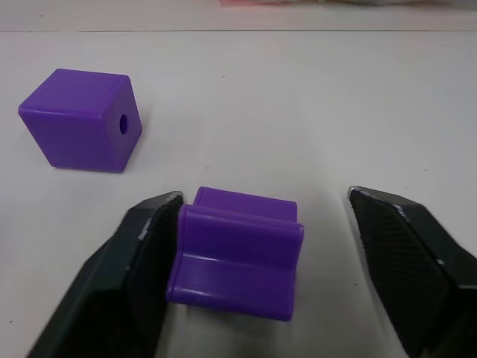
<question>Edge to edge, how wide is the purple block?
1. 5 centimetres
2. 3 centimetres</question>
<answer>2.</answer>
